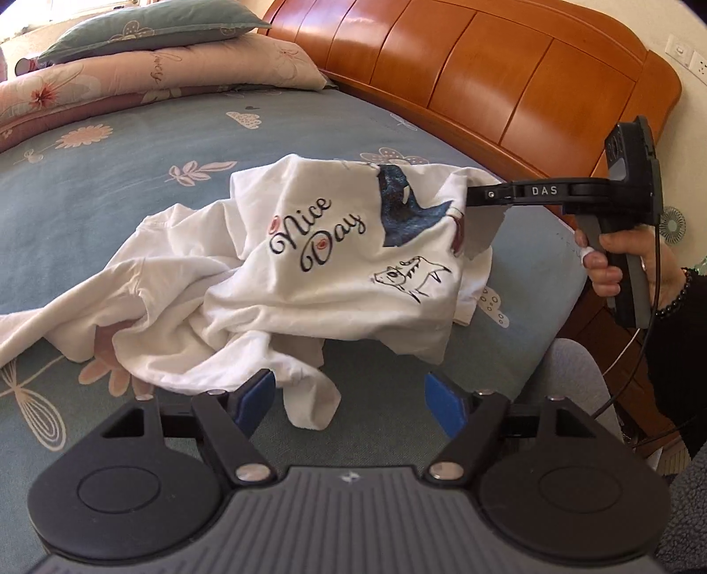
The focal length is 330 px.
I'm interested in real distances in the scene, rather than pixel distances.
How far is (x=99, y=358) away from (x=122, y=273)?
8.3 centimetres

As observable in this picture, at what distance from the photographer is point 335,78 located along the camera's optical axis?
104.7 cm

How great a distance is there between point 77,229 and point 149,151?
0.793 feet

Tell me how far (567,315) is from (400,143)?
559 mm

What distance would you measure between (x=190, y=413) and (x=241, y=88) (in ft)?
3.539

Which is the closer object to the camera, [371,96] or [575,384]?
[575,384]

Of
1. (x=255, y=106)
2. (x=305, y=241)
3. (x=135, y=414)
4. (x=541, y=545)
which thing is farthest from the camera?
(x=255, y=106)

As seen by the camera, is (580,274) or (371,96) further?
(371,96)

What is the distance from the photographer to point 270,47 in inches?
32.52

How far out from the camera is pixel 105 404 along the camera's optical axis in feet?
0.654

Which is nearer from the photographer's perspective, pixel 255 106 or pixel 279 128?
pixel 279 128

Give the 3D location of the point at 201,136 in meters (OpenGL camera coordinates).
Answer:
(-0.296, 0.321, -0.550)

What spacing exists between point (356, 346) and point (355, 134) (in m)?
0.601

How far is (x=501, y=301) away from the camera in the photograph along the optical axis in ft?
1.363

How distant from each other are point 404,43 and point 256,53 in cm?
47.5

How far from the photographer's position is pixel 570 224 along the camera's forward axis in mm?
699

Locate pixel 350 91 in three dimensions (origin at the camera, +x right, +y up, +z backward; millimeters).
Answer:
(1, 749, -1026)

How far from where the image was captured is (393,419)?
0.264 m

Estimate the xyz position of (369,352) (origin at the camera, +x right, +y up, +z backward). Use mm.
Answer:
(18, -51, -305)

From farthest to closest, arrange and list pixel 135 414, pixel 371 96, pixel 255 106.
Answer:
pixel 371 96 → pixel 255 106 → pixel 135 414

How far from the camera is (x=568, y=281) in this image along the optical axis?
505 mm

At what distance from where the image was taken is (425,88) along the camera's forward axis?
2.777 feet

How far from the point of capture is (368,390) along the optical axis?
0.910 ft
